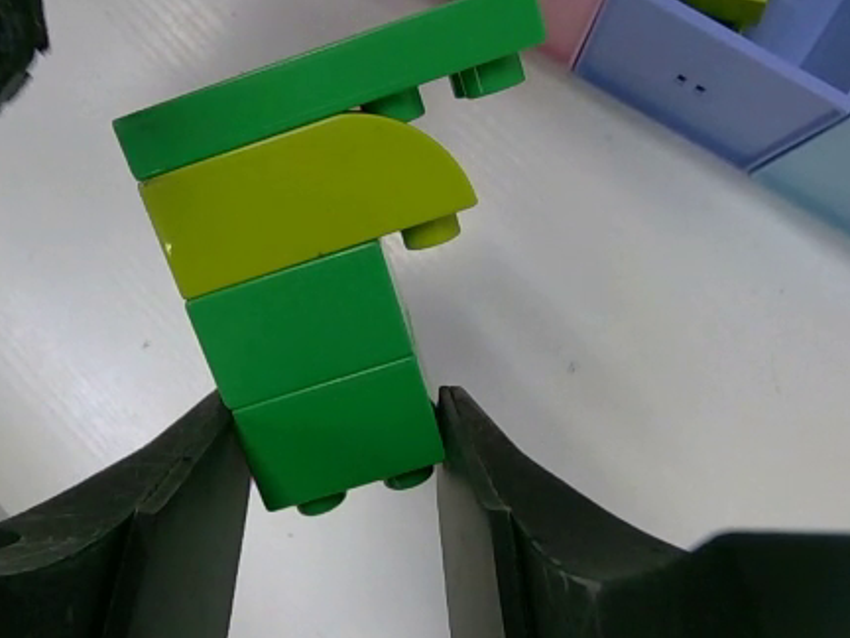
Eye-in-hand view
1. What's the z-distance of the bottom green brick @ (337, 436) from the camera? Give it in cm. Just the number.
12.6
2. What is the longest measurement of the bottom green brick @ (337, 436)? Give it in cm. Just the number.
3.1
